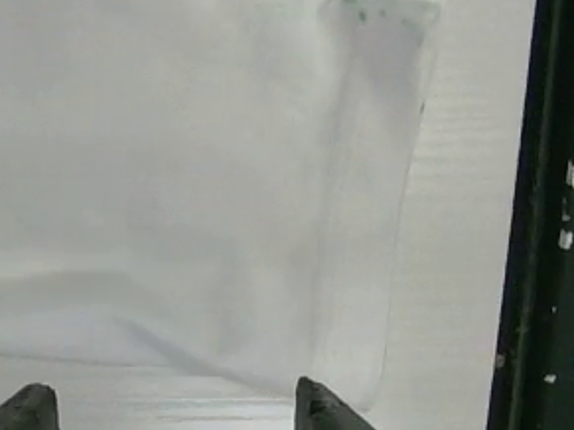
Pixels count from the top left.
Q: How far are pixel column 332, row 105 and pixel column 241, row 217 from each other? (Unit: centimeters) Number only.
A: 4
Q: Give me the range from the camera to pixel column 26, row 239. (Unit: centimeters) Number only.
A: 22
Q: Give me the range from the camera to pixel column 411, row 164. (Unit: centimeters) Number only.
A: 24
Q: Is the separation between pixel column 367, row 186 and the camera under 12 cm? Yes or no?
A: no
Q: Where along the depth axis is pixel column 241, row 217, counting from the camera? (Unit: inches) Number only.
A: 9
